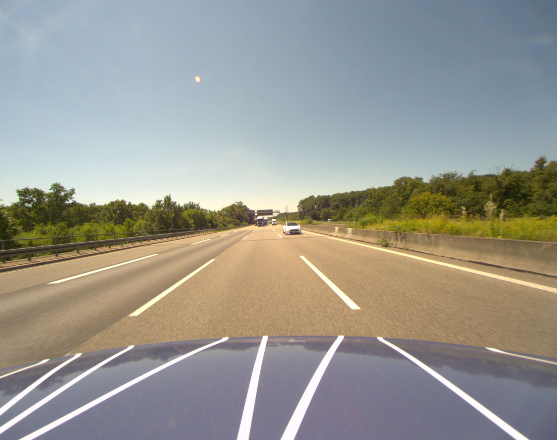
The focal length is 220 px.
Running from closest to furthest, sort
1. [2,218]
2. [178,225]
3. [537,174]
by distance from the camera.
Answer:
1. [2,218]
2. [178,225]
3. [537,174]

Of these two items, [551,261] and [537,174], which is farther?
[537,174]

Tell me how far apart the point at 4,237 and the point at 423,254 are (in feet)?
74.1

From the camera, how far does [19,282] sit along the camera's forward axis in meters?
6.79

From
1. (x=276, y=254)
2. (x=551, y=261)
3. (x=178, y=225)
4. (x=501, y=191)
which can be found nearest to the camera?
(x=551, y=261)

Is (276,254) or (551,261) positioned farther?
(276,254)

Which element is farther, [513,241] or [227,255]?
[227,255]

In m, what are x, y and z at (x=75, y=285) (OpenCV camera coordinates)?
(-6.01, 1.95, 6.19)

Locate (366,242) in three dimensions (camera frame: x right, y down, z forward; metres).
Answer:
(5.39, 1.42, 14.21)

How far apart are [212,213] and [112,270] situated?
54.7m

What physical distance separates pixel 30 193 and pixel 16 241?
93.9m

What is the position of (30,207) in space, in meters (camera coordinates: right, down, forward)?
(-84.02, -4.16, 70.25)

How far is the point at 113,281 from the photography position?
6.62m

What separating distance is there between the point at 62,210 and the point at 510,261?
10833 cm

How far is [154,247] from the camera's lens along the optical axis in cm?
1682

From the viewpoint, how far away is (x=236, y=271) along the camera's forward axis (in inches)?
296

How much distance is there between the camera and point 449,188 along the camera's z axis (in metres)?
66.5

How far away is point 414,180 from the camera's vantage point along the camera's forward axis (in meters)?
79.1

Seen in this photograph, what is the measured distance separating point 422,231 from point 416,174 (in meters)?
86.2

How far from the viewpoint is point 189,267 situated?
8.58 meters

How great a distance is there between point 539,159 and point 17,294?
10201 centimetres

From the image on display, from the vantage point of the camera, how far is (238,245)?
16340 millimetres

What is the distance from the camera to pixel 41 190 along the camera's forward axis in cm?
7341
